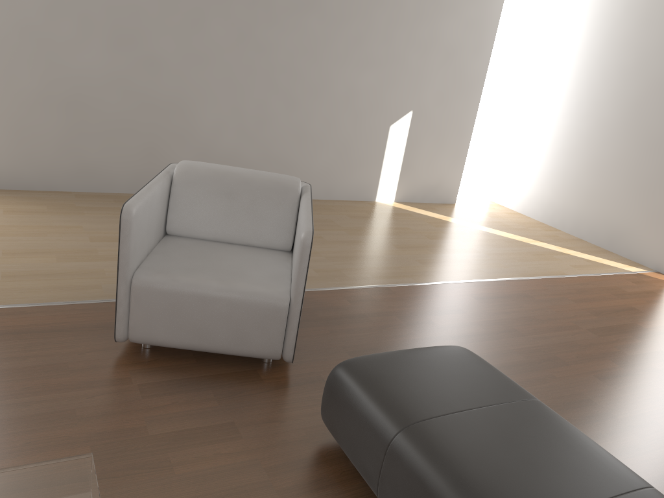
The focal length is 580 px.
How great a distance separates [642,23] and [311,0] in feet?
9.82

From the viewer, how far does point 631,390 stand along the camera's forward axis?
2.89 meters

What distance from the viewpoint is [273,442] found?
2.06 metres

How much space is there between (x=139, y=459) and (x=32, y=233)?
2202mm

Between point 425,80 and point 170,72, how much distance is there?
2445 mm

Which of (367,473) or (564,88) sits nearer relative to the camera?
(367,473)

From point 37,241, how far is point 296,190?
1.69m

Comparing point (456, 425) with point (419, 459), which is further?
point (456, 425)

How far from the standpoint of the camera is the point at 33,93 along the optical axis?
412 cm

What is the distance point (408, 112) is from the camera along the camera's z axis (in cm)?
565

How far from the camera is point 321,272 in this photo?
12.2 ft

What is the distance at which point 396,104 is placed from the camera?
18.2 feet

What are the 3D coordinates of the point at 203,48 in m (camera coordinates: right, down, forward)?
(-1.02, -1.59, 4.54)

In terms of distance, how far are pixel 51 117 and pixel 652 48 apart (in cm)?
505

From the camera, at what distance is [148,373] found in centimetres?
234

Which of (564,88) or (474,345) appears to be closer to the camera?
(474,345)

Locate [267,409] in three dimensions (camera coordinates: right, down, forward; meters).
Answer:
(-0.25, 0.63, 2.24)

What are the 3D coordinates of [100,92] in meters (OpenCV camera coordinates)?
(-1.74, -1.18, 4.32)

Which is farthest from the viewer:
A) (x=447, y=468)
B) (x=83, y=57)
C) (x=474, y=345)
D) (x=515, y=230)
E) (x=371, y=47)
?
(x=515, y=230)

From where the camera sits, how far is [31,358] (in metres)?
2.31

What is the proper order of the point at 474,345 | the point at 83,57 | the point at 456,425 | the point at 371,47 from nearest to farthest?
1. the point at 456,425
2. the point at 474,345
3. the point at 83,57
4. the point at 371,47

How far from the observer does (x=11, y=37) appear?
3.94 m

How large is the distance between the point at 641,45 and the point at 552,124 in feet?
3.68
